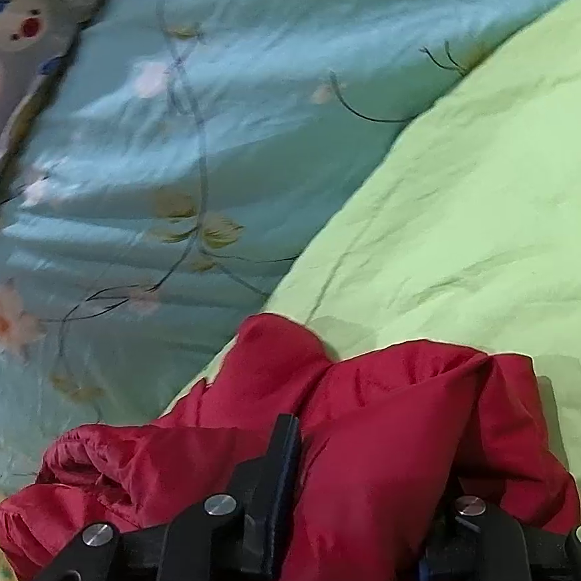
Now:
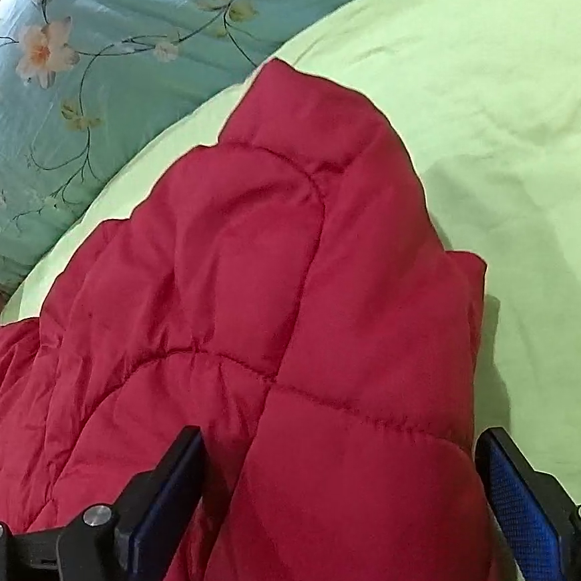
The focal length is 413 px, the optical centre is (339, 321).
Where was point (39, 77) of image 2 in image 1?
[12, 351]
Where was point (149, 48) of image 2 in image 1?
[121, 302]
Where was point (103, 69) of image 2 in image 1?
[79, 336]
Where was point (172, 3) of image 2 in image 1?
[124, 240]
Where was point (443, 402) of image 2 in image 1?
moved
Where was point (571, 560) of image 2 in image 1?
on the gripper
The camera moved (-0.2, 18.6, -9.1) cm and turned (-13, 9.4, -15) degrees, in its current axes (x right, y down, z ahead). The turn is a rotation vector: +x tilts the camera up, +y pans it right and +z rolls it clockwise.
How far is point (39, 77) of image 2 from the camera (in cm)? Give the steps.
Same point in image 1: (12, 351)
Lens distortion: too large to triangulate
Estimated depth ≈ 36.9 cm
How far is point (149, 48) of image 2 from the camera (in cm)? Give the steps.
Same point in image 1: (121, 302)
Lens distortion: too large to triangulate
Estimated depth ≈ 38.3 cm
